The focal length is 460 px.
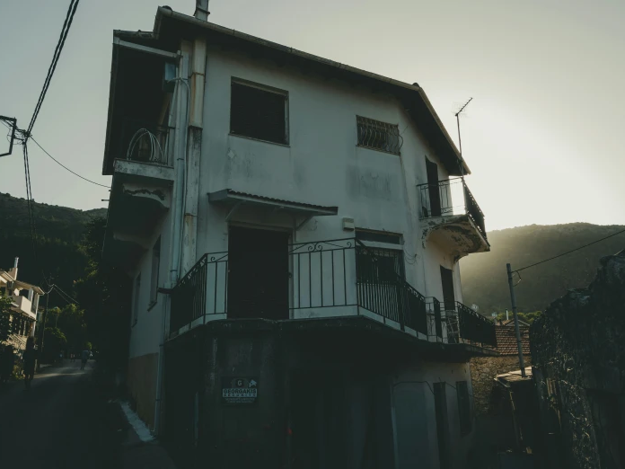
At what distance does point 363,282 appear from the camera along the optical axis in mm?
8176

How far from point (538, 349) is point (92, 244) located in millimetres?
18946

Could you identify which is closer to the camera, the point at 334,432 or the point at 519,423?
the point at 334,432

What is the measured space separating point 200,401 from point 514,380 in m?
11.9

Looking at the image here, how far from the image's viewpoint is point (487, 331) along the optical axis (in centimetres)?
1382

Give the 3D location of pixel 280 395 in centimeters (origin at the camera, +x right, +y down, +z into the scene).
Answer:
(-43, 218, 626)

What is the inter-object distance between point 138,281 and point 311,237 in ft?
22.8

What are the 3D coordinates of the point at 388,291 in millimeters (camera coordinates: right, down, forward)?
(1525, 1147, 9346)

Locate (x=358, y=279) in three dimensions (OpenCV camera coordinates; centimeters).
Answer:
(81, 79, 809)

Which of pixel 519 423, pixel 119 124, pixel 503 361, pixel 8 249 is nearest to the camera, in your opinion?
pixel 119 124

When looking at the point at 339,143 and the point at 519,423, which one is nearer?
the point at 339,143

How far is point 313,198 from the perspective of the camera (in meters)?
9.76

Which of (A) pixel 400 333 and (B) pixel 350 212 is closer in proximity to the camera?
(A) pixel 400 333

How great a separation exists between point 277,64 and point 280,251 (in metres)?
4.29

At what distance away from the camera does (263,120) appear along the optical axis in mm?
9871

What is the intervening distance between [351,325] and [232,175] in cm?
403

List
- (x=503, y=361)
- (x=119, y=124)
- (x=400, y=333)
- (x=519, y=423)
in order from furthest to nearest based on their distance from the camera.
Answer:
(x=503, y=361) → (x=519, y=423) → (x=119, y=124) → (x=400, y=333)

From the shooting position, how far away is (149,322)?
10271 mm

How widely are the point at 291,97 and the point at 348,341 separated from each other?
562 centimetres

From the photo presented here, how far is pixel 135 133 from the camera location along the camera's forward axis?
9.09 meters

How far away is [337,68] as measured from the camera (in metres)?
10.6

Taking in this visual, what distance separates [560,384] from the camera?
275 inches

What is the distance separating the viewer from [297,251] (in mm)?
9074
